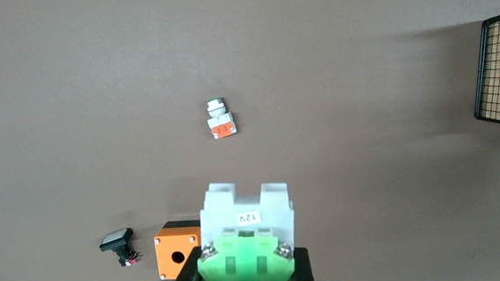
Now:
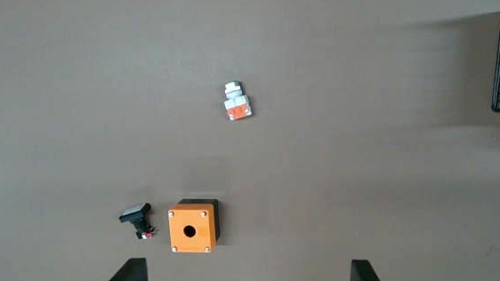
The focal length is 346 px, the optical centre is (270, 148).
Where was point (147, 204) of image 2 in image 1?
[129, 230]
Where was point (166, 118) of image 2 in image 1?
[145, 139]
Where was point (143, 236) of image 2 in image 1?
[127, 263]
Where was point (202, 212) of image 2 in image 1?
[190, 236]
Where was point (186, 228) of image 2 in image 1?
[174, 254]
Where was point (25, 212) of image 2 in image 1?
out of view
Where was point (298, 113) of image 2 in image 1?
[284, 128]
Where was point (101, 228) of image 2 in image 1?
[80, 258]
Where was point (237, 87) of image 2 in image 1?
[221, 104]
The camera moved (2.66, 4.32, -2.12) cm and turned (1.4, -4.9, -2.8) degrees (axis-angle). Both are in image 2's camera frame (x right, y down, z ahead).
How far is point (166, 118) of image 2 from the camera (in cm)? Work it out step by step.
Same point in image 1: (145, 139)
Lens distortion: small
With the camera's turn undone = (145, 139) rotated by (-1.4, 4.9, 2.8) degrees = (178, 142)
Parallax in y = 142 - 118 = 24 px
Pixels from centre = 142 - 148 = -6 px
Depth = (focal length * move down - pixels from centre * move ahead) / parallax = (346 * 4.32 - (-6) * (-2.12)) / 24 = (1494.72 - 12.72) / 24 = 1482 / 24 = 61.8 cm
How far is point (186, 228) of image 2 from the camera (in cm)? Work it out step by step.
Same point in image 1: (174, 254)
Lens distortion: small
With the camera's turn undone = (174, 254) rotated by (-1.4, 4.9, 2.8) degrees = (199, 257)
Parallax in y = 257 - 228 = 29 px
Pixels from centre = 257 - 148 = 109 px
Depth = (focal length * move down - pixels from centre * move ahead) / parallax = (346 * 4.32 - 109 * (-2.12)) / 29 = (1494.72 - (-231.08)) / 29 = 1725.8 / 29 = 59.5 cm
